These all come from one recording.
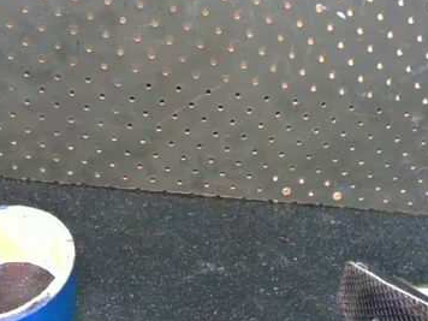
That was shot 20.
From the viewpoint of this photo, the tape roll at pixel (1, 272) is 265 millimeters away.
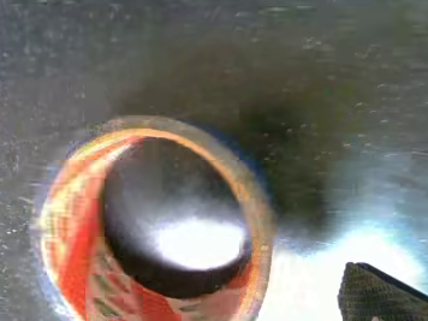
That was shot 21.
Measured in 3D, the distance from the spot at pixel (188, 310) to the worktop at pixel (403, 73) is 134 millimeters.
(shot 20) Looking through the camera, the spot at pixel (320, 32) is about 328 millimeters away.
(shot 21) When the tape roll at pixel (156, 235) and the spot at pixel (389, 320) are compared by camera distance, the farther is the tape roll at pixel (156, 235).
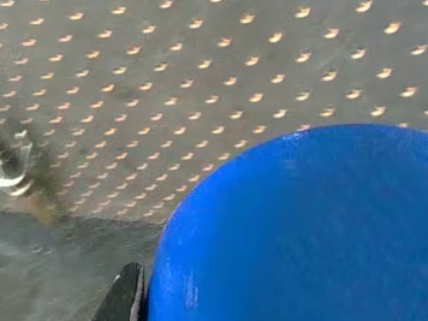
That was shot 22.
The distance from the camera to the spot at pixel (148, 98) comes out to 250 millimeters.
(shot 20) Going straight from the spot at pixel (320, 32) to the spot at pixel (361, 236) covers 188 millimeters.
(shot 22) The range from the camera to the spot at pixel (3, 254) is 373 millimeters.
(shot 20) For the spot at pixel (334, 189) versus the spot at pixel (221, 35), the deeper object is the spot at pixel (334, 189).
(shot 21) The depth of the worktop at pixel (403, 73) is 170 millimeters.
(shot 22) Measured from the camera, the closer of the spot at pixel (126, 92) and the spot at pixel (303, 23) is the spot at pixel (303, 23).
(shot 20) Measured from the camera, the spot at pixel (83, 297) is 264 millimeters away.
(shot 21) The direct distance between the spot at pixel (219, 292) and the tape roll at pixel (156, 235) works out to 39 millimeters.
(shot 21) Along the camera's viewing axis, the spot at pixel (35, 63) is 192 millimeters out.
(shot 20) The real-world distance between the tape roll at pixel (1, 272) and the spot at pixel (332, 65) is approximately 306 millimeters.
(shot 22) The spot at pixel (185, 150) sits 284 millimeters from the camera.
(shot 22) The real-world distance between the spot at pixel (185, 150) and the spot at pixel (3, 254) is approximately 233 millimeters.
